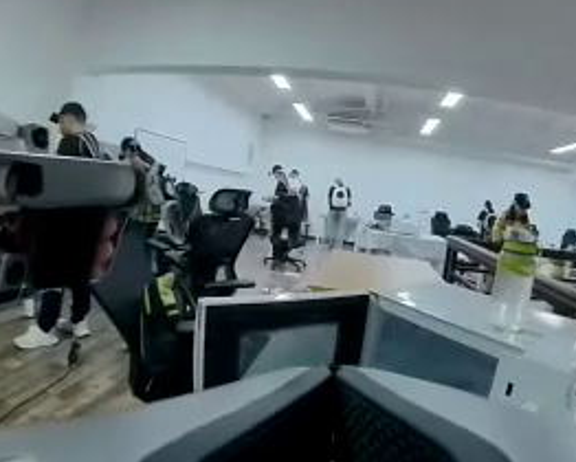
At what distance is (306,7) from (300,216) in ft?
10.177

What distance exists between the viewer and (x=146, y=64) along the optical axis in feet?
9.093

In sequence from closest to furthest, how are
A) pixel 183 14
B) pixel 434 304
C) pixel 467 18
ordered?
pixel 434 304
pixel 467 18
pixel 183 14

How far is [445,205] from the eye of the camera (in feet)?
18.866

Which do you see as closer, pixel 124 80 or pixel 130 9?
pixel 130 9

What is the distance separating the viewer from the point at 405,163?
576.9 cm

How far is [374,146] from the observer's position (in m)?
5.825

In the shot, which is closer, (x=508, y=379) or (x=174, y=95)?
(x=508, y=379)

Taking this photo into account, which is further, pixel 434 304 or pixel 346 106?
pixel 346 106

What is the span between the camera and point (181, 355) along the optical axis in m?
1.134

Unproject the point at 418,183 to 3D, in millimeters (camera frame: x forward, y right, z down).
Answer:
(5785, 2413, -871)

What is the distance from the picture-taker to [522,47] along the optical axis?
6.634 feet

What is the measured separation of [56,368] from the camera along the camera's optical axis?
1.925 m

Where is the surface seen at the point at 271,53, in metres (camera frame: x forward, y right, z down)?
(2.486, -0.164, -1.422)

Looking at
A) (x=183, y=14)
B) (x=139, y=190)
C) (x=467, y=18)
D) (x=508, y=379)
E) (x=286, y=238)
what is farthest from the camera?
(x=286, y=238)

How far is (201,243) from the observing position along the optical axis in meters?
2.185

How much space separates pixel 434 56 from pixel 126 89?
3.351 metres

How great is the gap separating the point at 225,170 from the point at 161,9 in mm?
3271

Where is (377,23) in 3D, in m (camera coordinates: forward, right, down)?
(2.253, 0.661, -1.634)

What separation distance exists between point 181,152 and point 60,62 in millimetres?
2254

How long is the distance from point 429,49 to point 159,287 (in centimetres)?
244.9

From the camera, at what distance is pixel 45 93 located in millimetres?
2662

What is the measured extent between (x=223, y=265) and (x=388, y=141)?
447.7 cm
